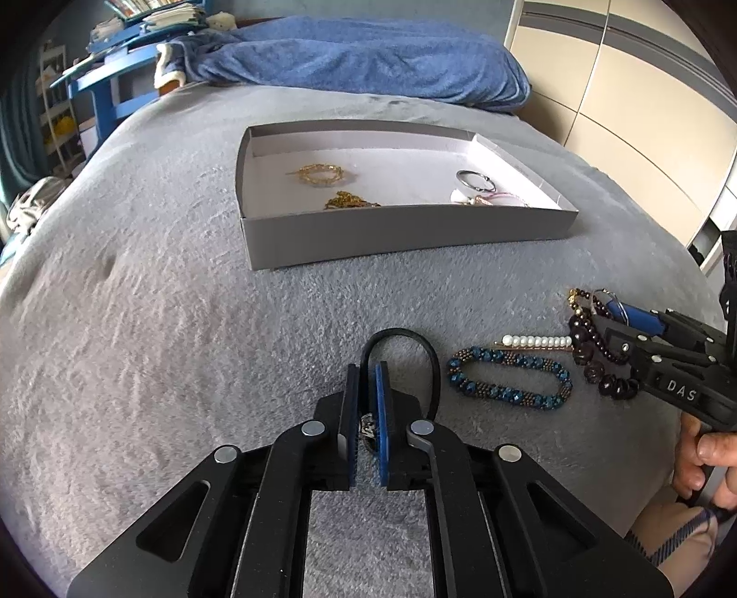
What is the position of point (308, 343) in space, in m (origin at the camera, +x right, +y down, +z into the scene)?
(-0.027, 0.018, 0.128)

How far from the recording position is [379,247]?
167mm

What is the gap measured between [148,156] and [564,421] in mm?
490

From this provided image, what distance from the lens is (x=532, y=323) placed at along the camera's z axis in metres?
0.15

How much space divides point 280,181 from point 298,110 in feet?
1.05

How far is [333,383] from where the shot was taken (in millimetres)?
117

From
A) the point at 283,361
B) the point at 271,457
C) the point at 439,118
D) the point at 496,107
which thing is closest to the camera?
the point at 271,457

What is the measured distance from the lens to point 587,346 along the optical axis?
0.454 feet

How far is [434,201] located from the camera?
229 mm

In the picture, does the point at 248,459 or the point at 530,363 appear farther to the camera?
the point at 530,363

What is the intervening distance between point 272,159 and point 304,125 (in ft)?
0.17

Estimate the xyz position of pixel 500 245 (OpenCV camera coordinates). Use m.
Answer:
(0.103, -0.046, 0.203)

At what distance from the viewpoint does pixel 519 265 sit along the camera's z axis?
19.1cm

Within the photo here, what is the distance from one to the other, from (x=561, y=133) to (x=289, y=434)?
1826 millimetres

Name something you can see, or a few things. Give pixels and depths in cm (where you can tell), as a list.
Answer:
- pearl pin (537,342): 14.1 cm
- grey fleece blanket (161,299): 12.9 cm
- blue blanket (369,55)
- silver ring bangle (476,181)
- grey shallow box (396,235): 16.3 cm
- blue beaded bracelet (509,380)

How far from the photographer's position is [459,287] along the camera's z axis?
165 mm

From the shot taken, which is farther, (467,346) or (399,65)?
(399,65)

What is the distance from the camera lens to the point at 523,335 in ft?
0.49
